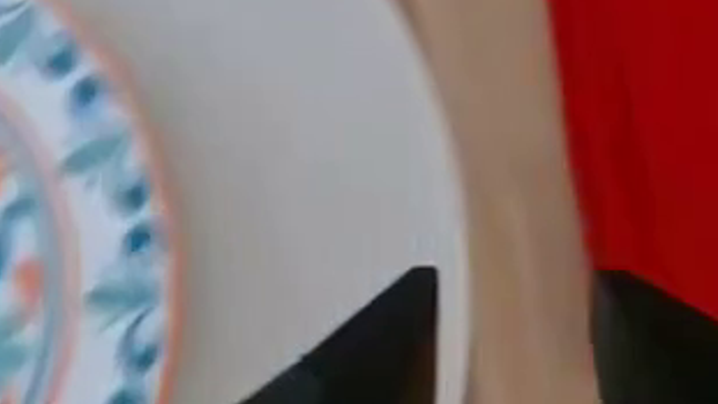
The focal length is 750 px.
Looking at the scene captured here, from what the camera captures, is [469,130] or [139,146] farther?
[469,130]

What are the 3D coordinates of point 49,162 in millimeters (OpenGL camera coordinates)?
(-75, 10, -194)

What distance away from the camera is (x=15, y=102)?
196mm

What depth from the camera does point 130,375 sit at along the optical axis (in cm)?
18.2

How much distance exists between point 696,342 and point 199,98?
0.522ft

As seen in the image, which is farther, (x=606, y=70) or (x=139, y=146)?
(x=606, y=70)

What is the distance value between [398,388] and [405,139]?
0.479 feet

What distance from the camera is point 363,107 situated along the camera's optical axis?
0.693 ft

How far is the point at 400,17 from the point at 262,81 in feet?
0.15

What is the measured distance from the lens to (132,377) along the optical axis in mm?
182

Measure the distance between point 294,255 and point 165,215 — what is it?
3.5 cm

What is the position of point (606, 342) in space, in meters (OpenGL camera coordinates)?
(0.032, -0.018, -0.095)

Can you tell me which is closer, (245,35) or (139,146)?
(139,146)

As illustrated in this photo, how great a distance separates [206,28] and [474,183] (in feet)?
0.28

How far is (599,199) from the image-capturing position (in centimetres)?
21.0

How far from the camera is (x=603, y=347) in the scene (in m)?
0.10

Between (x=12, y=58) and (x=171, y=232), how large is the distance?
0.198 ft

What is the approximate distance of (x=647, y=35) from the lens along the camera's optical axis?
21.5cm

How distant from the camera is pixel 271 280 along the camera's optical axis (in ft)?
0.66

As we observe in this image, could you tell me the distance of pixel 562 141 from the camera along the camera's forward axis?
0.708ft

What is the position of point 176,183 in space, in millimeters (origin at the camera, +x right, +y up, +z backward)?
(-47, 5, -204)
